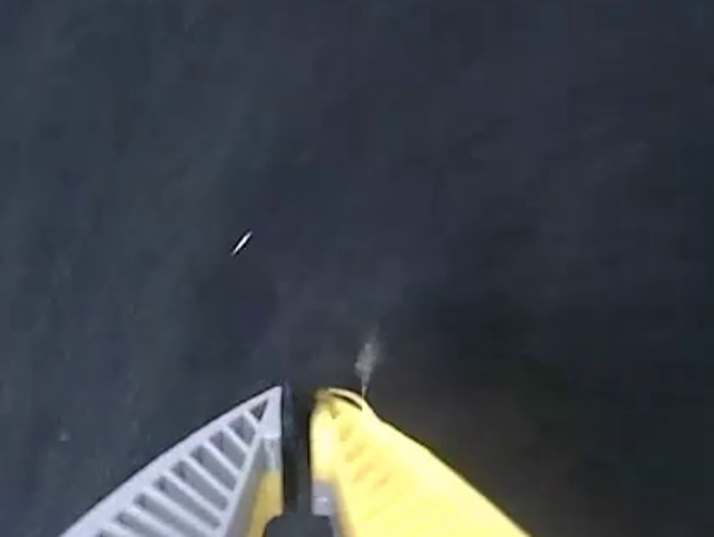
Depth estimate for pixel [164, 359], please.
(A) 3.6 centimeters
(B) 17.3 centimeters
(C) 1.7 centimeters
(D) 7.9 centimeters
B
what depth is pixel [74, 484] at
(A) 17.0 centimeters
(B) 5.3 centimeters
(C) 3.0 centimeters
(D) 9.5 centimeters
A
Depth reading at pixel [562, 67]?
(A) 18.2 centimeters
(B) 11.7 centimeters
A
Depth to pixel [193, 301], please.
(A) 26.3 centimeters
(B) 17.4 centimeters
B
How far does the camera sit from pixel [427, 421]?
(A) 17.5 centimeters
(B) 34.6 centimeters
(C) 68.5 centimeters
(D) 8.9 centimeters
A
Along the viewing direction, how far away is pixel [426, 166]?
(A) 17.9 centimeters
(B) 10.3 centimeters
A
